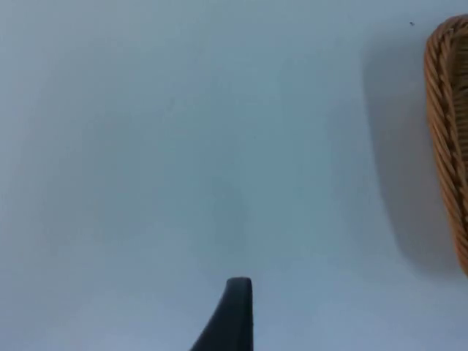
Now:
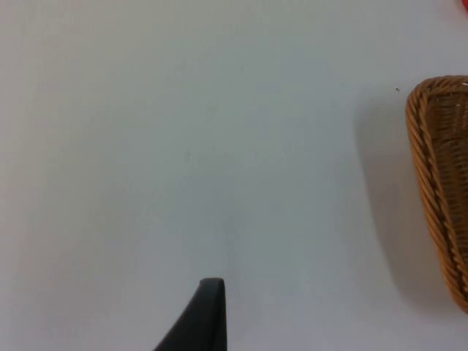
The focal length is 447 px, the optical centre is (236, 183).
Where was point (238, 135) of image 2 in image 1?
[230, 81]
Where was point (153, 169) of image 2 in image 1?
[134, 121]
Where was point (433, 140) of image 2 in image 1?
[452, 89]
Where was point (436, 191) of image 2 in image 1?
[453, 153]
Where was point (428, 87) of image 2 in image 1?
[452, 28]
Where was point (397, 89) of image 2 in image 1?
[411, 23]
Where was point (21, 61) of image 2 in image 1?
out of view
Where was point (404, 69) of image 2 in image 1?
[421, 0]
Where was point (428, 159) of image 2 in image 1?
[447, 115]
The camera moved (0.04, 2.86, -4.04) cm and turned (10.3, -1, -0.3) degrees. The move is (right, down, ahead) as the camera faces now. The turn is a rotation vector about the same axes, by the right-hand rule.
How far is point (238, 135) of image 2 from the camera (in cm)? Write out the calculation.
In image 1: (230, 81)
Lens distortion: small
Corrected for the turn = (230, 81) rotated by (-10.3, 1, 0.3) degrees = (238, 163)
Parallax in y = 163 - 135 = 28 px
Pixels from centre = 163 - 183 = -20 px
Depth = (focal length · move down - pixels from centre · move ahead) / parallax = (447 · 2.86 - (-20) · (-4.04)) / 28 = (1278.42 - 80.8) / 28 = 1197.62 / 28 = 42.8 cm
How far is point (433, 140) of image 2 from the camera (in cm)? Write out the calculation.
In image 1: (452, 89)
Lens distortion: small
Corrected for the turn = (452, 89) rotated by (-10.3, 1, 0.3) degrees = (457, 171)
Parallax in y = 171 - 140 = 31 px
Pixels from centre = 171 - 183 = -12 px
Depth = (focal length · move down - pixels from centre · move ahead) / parallax = (447 · 2.86 - (-12) · (-4.04)) / 31 = (1278.42 - 48.48) / 31 = 1229.94 / 31 = 39.7 cm
